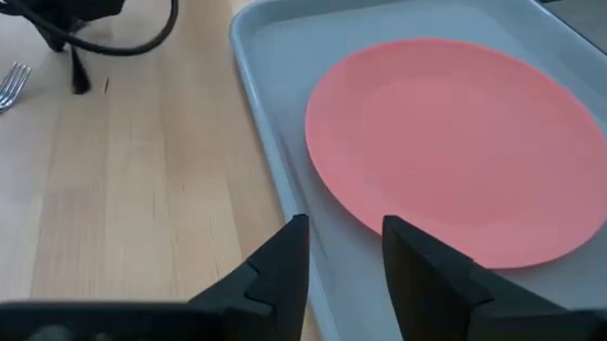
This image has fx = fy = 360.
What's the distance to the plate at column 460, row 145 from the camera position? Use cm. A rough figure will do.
approximately 30 cm
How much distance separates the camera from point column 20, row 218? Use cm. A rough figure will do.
approximately 27 cm
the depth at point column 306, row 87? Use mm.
approximately 354 mm
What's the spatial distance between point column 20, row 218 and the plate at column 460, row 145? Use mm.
approximately 351 mm
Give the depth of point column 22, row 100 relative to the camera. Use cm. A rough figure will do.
approximately 35 cm
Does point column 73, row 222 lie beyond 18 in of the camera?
no
